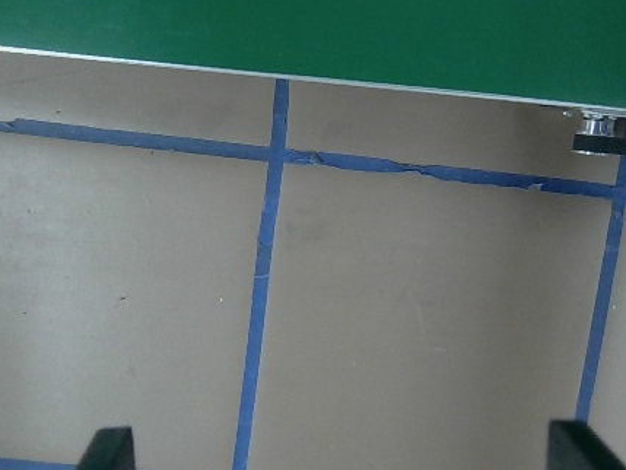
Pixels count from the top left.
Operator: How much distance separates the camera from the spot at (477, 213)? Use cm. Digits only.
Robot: 46.2
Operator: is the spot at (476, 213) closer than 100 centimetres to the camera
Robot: Yep.
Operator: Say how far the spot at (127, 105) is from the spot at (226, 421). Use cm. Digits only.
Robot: 22.8
